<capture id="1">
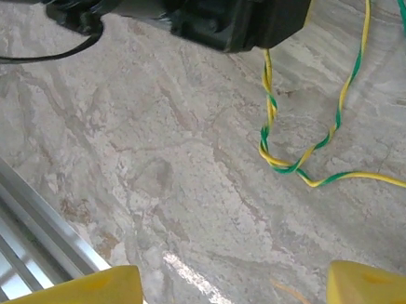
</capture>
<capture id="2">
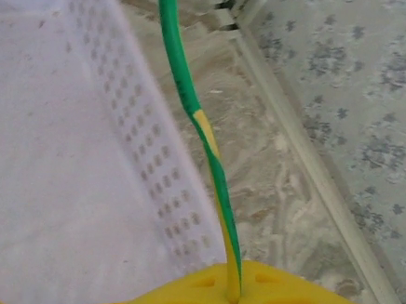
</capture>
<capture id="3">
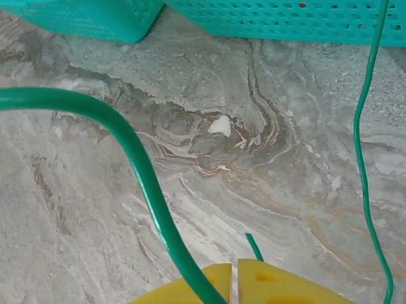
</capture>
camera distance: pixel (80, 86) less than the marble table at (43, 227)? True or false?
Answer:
False.
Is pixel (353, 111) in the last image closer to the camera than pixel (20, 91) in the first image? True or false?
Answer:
True.
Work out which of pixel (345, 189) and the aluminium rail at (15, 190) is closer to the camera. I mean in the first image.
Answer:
Pixel (345, 189).
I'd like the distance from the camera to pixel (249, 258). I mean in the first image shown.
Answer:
8.8in.
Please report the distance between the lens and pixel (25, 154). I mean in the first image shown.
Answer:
13.7in.
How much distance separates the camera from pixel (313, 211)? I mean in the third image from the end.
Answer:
8.3in.
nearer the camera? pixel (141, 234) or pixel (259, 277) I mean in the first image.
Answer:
Pixel (259, 277).
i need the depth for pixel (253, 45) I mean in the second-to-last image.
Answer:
16.5in.
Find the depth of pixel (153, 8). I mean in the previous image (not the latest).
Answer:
13.8in.
